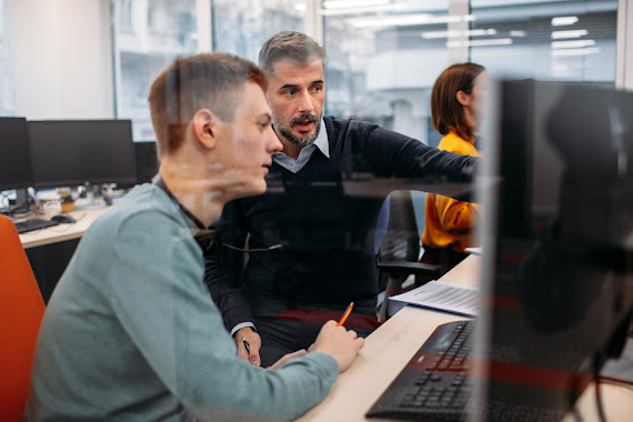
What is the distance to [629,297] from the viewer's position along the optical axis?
0.69 metres

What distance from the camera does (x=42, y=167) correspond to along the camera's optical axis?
285cm

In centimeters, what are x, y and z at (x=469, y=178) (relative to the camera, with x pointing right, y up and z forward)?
(31, 7, 106)

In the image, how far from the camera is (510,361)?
1.72ft

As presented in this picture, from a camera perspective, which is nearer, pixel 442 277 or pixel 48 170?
pixel 442 277

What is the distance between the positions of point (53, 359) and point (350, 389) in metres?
0.44

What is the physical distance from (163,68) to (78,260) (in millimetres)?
310

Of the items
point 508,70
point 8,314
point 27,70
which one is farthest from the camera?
point 27,70

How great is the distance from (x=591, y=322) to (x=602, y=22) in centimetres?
146

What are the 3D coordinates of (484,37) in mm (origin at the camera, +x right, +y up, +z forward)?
(676, 698, 2082)

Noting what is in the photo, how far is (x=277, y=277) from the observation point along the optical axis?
1.18 meters

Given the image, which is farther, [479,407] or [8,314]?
[8,314]

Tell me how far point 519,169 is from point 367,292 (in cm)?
81

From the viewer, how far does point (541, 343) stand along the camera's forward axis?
546mm

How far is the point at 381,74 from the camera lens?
3.29 metres

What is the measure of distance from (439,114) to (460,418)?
1.21 meters

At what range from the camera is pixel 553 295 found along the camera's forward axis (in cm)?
53

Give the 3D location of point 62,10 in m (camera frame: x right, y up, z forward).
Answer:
(-1.08, 0.85, 2.21)

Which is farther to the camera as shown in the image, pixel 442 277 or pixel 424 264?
pixel 424 264

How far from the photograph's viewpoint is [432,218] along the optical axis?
1.82 metres

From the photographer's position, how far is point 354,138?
133 centimetres

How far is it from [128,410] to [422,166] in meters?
0.97

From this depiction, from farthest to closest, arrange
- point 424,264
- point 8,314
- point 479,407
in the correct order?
point 424,264
point 8,314
point 479,407
